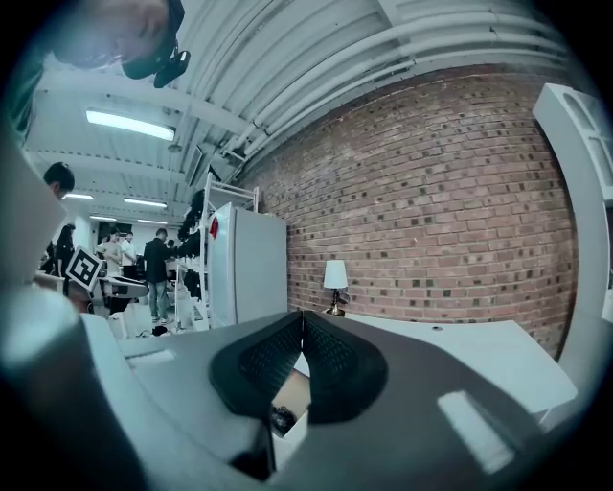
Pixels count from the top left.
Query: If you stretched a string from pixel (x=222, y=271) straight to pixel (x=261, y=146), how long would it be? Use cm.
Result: 148.5 cm.
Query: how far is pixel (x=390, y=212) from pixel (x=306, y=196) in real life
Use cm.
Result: 72.1 cm.
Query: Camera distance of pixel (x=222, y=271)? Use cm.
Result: 91.8 cm.
